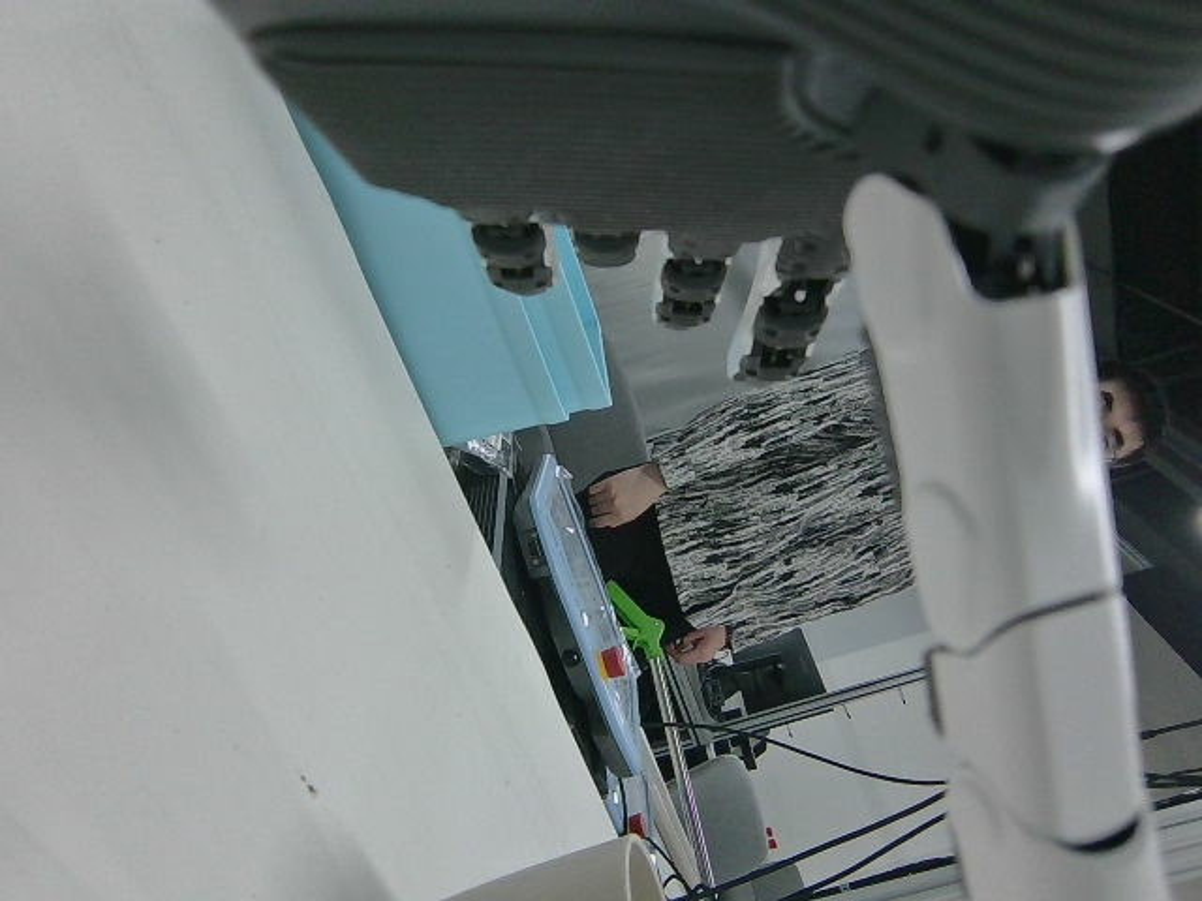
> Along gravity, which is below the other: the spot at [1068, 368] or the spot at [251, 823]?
The spot at [251, 823].
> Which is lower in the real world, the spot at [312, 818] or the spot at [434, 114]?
The spot at [312, 818].
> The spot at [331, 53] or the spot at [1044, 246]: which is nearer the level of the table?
The spot at [331, 53].
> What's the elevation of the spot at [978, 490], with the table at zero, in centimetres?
~19.4 cm.
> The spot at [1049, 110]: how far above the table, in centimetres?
~20.0 cm.
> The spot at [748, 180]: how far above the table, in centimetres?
~18.1 cm.
